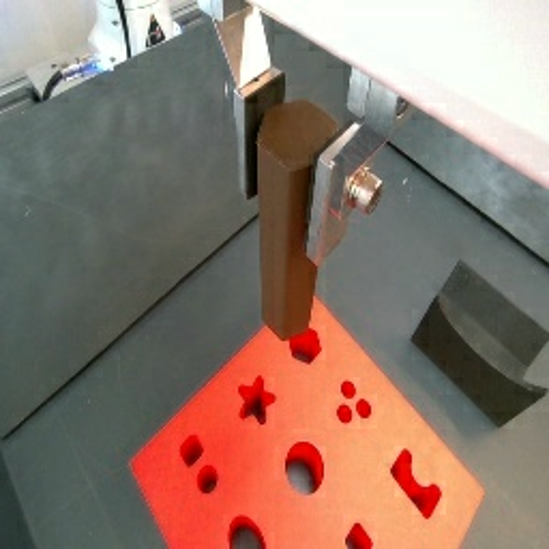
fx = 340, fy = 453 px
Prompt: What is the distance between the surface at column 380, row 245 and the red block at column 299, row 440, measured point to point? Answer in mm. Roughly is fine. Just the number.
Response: 274

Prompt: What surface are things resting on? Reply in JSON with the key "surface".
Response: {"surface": "flat dark grey surface"}

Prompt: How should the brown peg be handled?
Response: Keep it upright and gripped firmly.

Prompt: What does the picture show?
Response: A gripper holds a brown prism-shaped peg above a red board with variously shaped holes, with a dark block with a curved cutout nearby on a grey surface.

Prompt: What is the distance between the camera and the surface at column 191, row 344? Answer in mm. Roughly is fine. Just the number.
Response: 413

